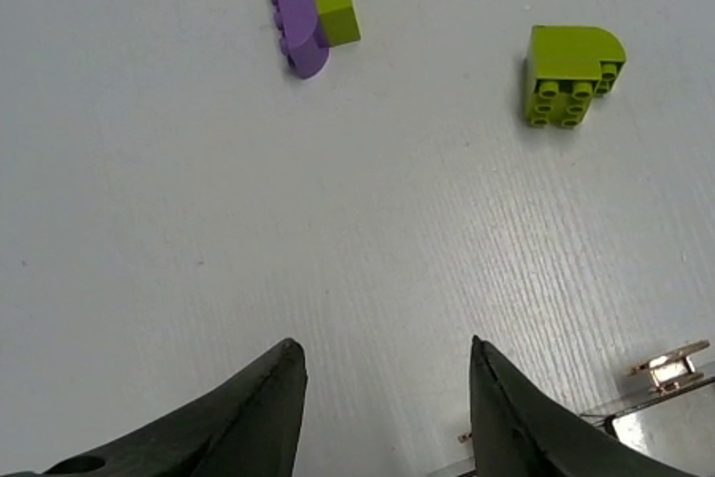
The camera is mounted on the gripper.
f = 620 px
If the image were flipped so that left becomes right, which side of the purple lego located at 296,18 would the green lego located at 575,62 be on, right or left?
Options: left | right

left

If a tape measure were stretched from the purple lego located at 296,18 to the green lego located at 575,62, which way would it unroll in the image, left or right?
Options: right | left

right

